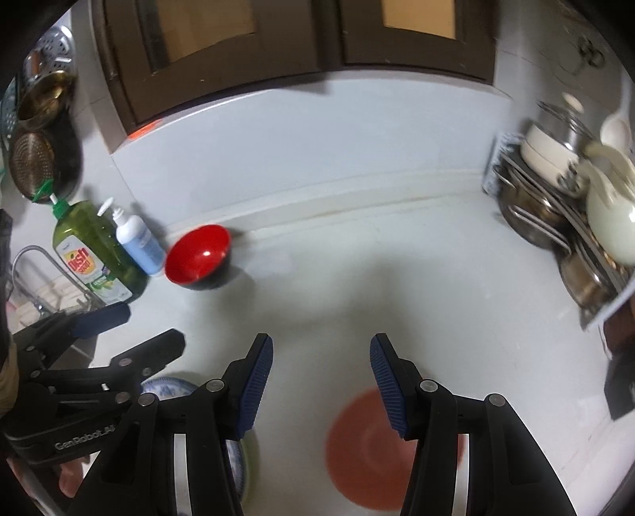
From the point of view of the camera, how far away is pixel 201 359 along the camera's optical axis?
29.7 centimetres

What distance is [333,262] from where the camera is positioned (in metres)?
0.379

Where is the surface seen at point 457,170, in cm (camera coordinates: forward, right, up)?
(42.2, 28.5, 21.4)

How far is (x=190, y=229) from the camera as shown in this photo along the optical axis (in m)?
0.409

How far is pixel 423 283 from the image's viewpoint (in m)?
0.337

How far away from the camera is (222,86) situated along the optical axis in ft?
0.805

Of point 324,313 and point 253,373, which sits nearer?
point 253,373

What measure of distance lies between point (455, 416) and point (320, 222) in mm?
405

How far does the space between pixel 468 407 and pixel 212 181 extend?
42.2 centimetres

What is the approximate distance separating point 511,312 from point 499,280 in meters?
0.059

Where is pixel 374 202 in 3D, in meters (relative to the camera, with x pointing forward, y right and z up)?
(0.443, 0.102, 0.133)

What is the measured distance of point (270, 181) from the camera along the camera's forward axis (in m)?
0.386

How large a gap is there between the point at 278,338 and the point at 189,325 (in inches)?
5.89

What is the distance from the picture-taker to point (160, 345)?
0.115 m

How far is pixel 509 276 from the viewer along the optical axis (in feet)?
1.054

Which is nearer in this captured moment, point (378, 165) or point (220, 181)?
point (220, 181)

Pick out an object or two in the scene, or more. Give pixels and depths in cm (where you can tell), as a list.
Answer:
- red bowl (199,254): 38.1 cm
- plate (171,387): 24.8 cm
- pink bowl (365,449): 20.8 cm
- faucet (56,263)
